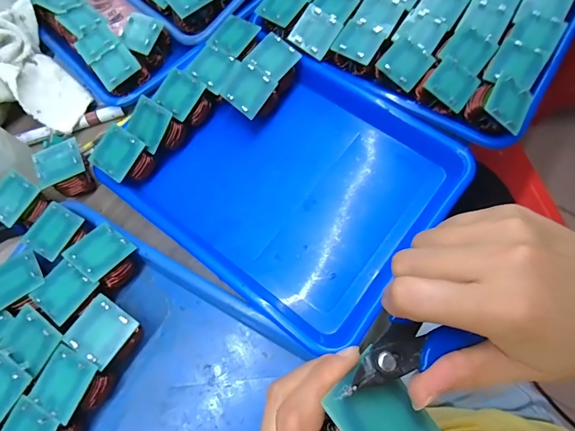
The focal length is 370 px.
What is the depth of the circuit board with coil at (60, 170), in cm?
38.8
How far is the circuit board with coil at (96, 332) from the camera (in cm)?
32.7
